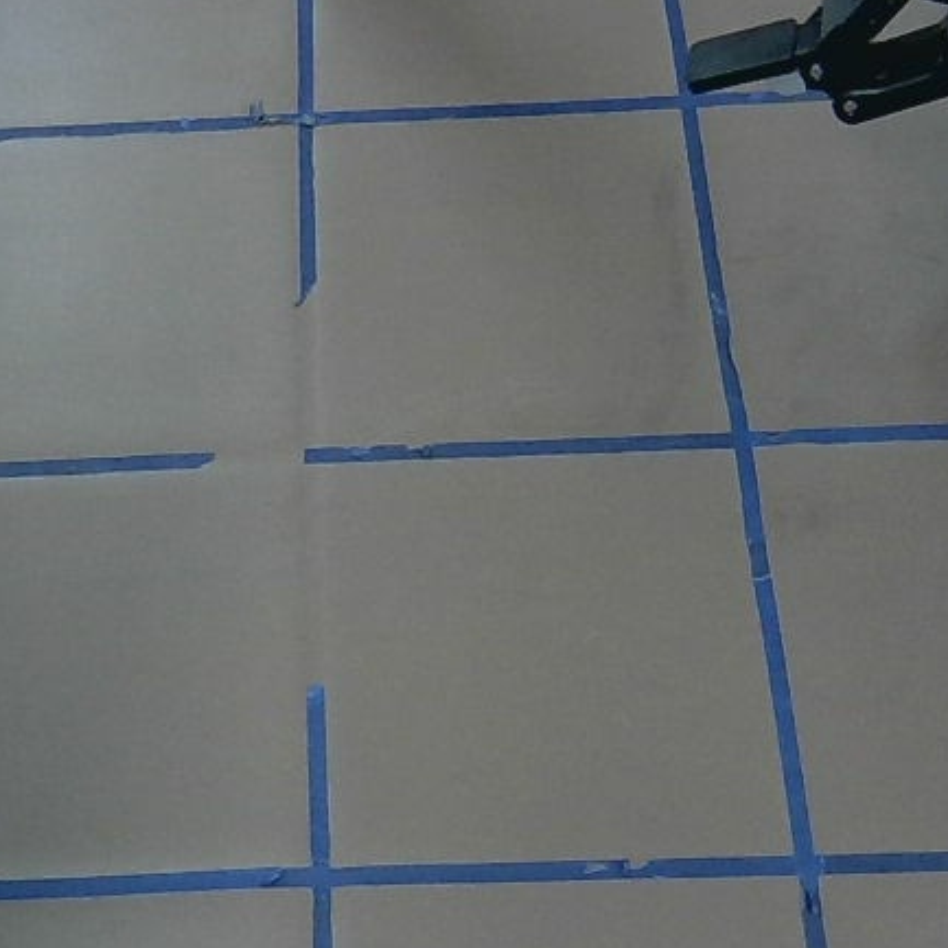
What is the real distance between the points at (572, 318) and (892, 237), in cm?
19.9
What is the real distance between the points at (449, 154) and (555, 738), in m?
0.378
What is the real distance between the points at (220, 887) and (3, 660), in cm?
17.3
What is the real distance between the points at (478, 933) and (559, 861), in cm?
5.6
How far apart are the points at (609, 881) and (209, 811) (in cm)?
20.8
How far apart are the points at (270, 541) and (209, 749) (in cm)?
12.4
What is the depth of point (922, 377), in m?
0.879
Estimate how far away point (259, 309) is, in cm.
92.6
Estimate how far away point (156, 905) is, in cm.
78.1
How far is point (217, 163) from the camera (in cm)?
97.5
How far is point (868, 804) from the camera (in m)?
0.784
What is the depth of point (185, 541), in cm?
86.5
